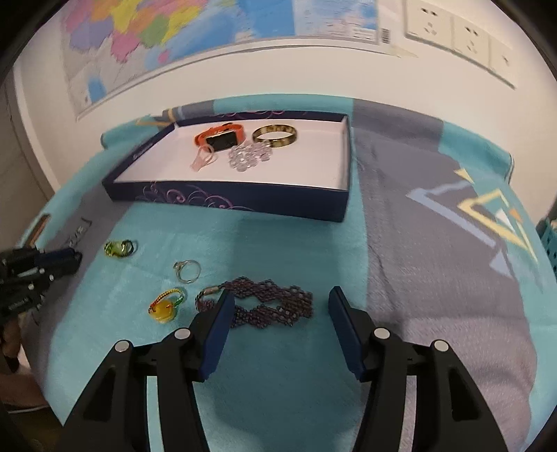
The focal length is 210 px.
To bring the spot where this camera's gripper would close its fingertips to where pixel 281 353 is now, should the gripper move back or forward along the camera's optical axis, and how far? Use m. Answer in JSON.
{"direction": "back", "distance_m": 0.025}

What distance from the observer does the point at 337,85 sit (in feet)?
0.914

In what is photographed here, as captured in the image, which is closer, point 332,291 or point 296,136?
point 332,291

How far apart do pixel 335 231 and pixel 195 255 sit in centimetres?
10.8

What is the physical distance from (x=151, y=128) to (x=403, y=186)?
525mm

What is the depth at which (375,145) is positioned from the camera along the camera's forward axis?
24.4 cm

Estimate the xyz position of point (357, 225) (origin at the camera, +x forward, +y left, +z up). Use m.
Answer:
(0.159, -0.061, 0.011)

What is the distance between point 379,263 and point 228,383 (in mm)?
121

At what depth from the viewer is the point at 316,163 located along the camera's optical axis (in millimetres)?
219

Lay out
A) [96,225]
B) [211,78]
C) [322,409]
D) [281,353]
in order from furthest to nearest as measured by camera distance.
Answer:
[211,78]
[96,225]
[281,353]
[322,409]

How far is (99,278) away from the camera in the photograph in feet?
0.473

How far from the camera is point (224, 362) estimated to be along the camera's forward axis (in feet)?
0.336

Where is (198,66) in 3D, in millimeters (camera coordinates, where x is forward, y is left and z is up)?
(290, 159, 339)

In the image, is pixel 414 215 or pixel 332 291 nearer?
pixel 332 291

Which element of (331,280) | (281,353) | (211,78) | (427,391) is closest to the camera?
(427,391)

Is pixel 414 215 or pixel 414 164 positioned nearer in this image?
pixel 414 215

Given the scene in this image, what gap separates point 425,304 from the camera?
10.9 centimetres

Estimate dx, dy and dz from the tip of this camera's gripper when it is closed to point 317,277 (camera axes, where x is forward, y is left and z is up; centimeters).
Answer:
(0.4, -2.3, 1.3)

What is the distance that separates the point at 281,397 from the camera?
0.088 metres

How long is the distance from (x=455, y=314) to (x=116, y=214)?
0.343m

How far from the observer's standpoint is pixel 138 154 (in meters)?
0.255

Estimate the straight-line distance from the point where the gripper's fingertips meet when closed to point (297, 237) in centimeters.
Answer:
4.9

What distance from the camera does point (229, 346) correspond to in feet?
0.357

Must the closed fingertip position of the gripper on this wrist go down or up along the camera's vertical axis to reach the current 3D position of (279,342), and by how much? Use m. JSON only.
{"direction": "down", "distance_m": 0.020}

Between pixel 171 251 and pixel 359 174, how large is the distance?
0.638 feet

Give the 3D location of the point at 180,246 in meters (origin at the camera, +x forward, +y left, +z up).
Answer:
(0.160, 0.080, -0.005)

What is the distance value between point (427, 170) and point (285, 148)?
0.590 ft
